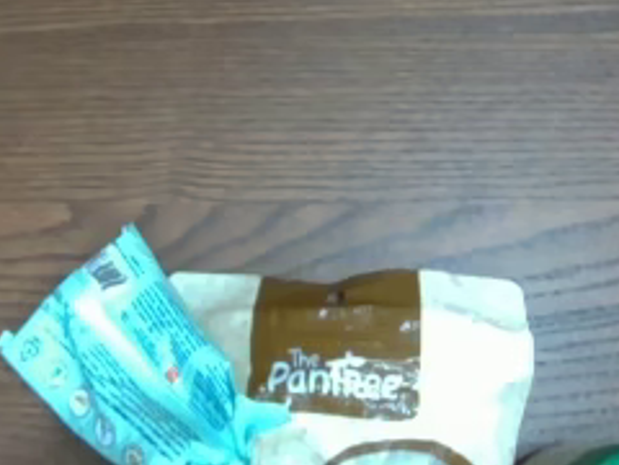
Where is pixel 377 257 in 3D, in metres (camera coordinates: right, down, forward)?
(0.029, 0.011, 0.376)

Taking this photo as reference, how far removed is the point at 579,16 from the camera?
15.89 inches

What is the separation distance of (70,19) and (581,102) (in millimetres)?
243

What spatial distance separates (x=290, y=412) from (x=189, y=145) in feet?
0.436

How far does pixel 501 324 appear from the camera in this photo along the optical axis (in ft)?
1.139

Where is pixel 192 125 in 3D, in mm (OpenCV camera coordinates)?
(-55, -50, 391)

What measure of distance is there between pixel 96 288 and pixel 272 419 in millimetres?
95

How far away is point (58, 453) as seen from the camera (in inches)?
13.97

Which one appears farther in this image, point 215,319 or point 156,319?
point 215,319

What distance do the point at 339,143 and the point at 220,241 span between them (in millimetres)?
70

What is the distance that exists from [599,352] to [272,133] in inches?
6.77

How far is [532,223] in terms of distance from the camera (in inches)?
14.96

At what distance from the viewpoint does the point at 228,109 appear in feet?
1.288

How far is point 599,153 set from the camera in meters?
0.388

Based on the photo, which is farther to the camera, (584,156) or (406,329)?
(584,156)

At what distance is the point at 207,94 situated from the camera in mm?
394

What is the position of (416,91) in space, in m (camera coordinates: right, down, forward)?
(0.048, -0.064, 0.395)

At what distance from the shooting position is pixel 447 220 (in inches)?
14.97

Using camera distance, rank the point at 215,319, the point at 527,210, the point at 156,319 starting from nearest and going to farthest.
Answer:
the point at 156,319, the point at 215,319, the point at 527,210

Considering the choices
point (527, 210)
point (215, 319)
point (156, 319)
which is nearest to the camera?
point (156, 319)

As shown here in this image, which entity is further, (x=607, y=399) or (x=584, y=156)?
(x=584, y=156)

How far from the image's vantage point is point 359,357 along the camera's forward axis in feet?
1.108

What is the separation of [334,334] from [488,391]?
65 mm
